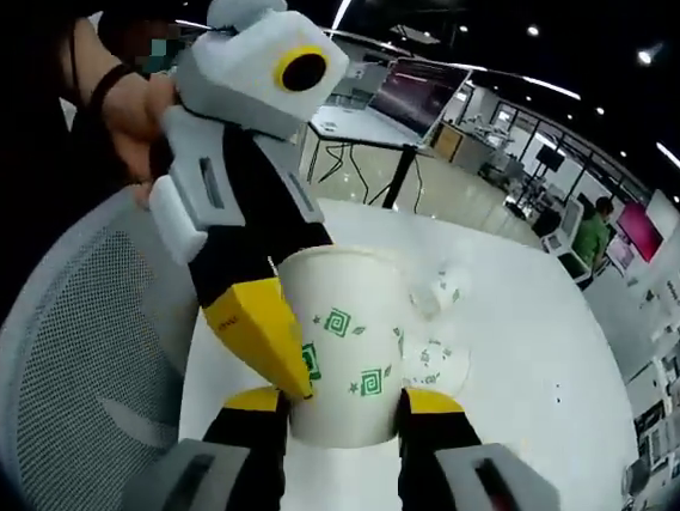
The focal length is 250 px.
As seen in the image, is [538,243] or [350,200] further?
[538,243]

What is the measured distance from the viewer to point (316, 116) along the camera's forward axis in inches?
21.84

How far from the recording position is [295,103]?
11.2 centimetres

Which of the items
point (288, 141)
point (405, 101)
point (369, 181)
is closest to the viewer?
point (288, 141)

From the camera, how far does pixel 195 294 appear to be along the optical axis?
0.287 meters

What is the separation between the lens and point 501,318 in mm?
404

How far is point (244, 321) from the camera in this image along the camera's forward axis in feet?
0.242

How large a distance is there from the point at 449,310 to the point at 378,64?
6226mm

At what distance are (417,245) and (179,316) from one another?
0.440 meters

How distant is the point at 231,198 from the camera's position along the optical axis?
8.7 centimetres

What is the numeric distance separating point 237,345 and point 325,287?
0.128ft

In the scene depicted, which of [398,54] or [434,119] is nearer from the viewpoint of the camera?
[434,119]

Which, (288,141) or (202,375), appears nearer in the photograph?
(288,141)

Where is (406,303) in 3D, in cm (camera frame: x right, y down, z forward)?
(10.3, 7.3, 37.4)

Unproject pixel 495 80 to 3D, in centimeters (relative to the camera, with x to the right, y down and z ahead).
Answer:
(350.4, -404.0, 387.0)

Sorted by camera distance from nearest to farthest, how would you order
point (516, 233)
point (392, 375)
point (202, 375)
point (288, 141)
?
1. point (392, 375)
2. point (288, 141)
3. point (202, 375)
4. point (516, 233)

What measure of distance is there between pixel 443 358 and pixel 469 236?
464 millimetres

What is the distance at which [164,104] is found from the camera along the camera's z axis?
9.0cm

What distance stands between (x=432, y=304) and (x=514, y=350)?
0.683 ft

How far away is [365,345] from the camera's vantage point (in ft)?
0.288

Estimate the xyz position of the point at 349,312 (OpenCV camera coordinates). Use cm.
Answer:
(0.4, 2.1, 9.1)

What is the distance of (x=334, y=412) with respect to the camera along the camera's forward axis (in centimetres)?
7.8

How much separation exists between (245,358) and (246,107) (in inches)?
4.35
